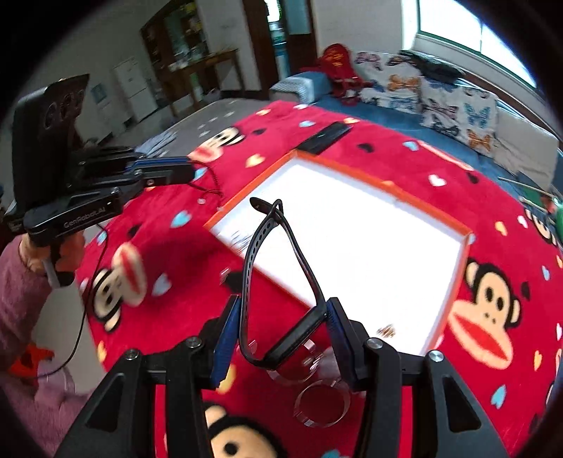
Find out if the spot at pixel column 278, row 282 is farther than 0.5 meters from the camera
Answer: No.
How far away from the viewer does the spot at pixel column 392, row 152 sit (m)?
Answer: About 0.345 meters from the camera.
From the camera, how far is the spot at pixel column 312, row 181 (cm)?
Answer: Its depth is about 32.3 centimeters.
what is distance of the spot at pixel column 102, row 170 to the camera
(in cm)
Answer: I'd estimate 13.3 centimeters.
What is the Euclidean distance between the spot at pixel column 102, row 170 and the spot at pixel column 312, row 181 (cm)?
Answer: ~28.1 centimeters
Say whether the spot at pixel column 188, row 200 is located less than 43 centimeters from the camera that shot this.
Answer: Yes.
